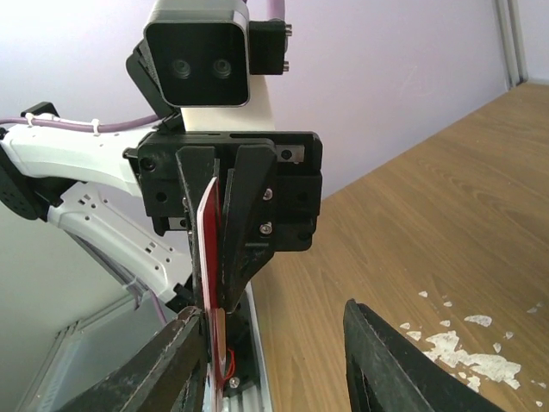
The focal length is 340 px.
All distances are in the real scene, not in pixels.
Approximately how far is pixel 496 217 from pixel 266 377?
15.63 inches

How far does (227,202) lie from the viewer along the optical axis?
0.476 feet

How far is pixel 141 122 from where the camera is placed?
34.5 centimetres

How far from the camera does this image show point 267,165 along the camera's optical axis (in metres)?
0.16

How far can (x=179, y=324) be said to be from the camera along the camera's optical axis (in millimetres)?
77

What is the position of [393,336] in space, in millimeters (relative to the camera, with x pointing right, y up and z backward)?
(24, -27, -69)

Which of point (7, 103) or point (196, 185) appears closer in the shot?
point (196, 185)

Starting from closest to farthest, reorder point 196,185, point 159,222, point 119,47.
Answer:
1. point 196,185
2. point 159,222
3. point 119,47

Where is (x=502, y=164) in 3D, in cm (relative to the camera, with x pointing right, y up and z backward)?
(37.9, 7.0, -55.5)

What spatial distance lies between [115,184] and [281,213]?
8.63 inches

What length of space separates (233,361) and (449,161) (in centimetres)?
52.2

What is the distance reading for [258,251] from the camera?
0.583 feet

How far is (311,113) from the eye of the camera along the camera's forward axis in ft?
2.35

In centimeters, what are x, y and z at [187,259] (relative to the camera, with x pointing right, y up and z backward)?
(-12.4, -7.7, -48.1)

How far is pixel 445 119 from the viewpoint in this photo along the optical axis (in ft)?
2.55

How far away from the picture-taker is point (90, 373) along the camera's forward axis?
2.256 ft

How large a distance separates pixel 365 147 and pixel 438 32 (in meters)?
0.27

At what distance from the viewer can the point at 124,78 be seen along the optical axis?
633 mm

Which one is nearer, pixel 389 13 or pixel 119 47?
pixel 119 47

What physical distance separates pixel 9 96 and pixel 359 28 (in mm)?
672

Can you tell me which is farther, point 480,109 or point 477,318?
point 480,109

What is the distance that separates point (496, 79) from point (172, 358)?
0.93 m

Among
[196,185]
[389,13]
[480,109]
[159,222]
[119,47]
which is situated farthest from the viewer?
[480,109]
